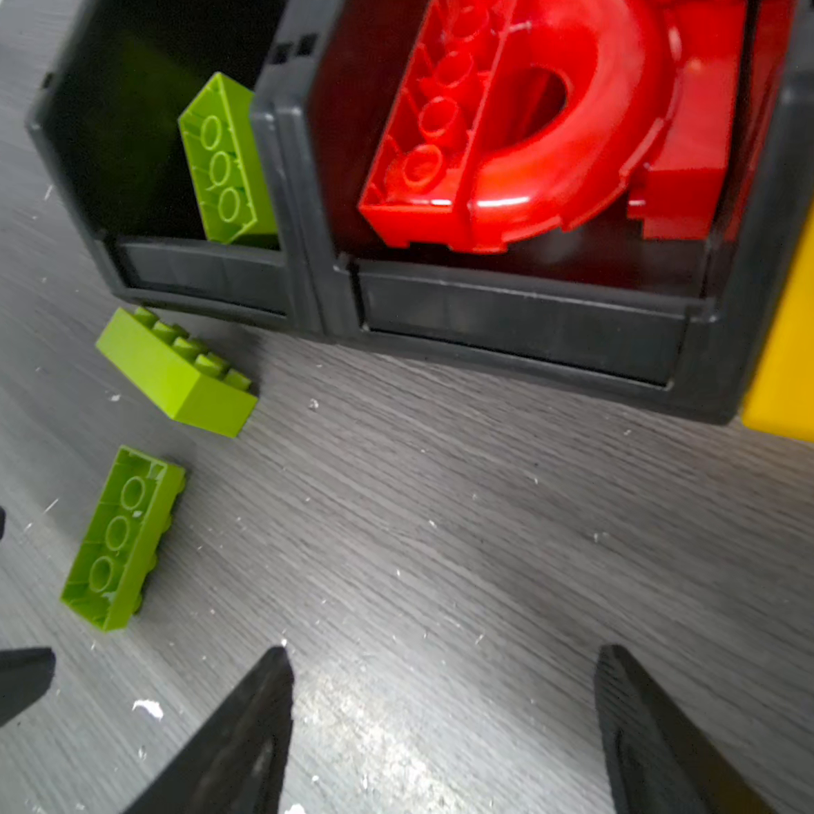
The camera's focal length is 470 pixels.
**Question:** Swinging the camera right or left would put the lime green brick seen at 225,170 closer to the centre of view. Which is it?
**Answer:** left

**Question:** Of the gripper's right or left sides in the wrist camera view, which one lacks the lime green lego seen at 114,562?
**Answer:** right

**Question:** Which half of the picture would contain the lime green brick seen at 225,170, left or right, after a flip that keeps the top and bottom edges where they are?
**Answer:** right

